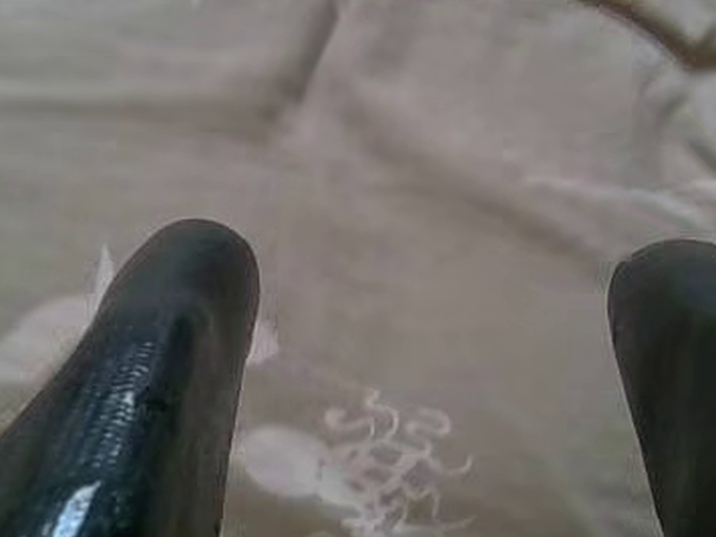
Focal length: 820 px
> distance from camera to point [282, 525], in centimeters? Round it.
Maybe 25 cm.
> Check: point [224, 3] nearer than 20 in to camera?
yes
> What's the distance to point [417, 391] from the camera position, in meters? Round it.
About 0.27 m from the camera.
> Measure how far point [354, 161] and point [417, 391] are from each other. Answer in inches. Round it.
Around 3 in, point to point.
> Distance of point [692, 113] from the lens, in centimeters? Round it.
It's 33 cm away.
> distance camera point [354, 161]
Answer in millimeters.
The depth is 296 mm.
